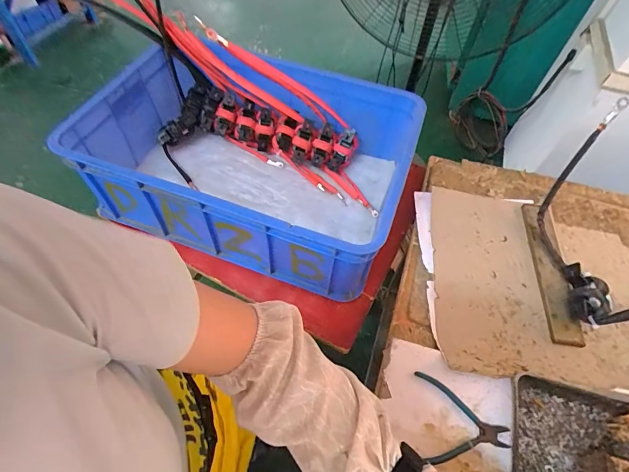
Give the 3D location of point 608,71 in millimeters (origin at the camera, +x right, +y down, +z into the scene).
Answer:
(870, -487, 1078)

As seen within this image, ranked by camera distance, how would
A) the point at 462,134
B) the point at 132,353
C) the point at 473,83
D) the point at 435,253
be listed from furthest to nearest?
the point at 462,134 > the point at 473,83 > the point at 435,253 > the point at 132,353

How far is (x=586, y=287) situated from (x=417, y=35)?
1074 millimetres

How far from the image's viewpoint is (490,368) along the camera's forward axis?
1.881 feet

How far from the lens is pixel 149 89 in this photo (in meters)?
0.753

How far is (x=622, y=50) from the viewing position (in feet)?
3.460

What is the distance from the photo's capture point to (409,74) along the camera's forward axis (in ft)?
4.911

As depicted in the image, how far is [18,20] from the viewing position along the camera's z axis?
2038 mm

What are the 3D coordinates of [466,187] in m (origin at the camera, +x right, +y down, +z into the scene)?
(0.341, -0.110, 0.816)

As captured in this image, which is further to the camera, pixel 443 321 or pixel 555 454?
pixel 443 321

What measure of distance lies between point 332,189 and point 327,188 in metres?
0.013

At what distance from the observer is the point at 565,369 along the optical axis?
23.62 inches

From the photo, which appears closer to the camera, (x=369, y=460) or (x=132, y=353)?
(x=132, y=353)

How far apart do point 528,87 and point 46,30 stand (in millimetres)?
2505

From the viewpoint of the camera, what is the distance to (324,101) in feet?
2.713

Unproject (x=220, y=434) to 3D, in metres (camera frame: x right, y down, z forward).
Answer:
(-0.118, 0.250, 0.459)

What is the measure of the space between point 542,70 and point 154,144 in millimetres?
1759

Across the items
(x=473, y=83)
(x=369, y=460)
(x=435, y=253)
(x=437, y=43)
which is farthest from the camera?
(x=473, y=83)

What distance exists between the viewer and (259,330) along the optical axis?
12.75 inches

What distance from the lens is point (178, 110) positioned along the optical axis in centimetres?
84.4

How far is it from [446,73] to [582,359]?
5.879ft

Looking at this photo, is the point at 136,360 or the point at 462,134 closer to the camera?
the point at 136,360

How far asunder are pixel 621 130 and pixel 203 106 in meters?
1.335
